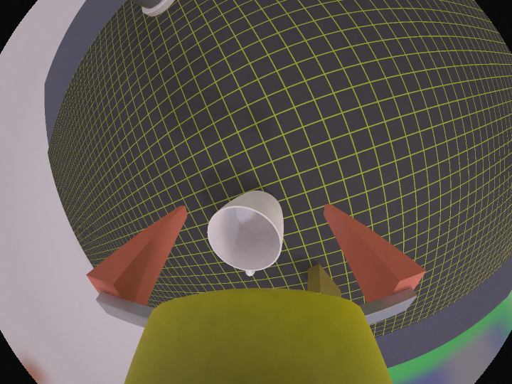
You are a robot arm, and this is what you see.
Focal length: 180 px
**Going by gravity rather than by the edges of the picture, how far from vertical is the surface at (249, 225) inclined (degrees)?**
90 deg

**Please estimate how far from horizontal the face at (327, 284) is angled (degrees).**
90 deg

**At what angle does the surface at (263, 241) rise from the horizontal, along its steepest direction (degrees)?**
81 deg

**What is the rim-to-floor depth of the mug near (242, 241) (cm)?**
8.1 cm

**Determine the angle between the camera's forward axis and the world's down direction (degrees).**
23 deg

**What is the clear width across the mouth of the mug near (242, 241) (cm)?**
9.1 cm

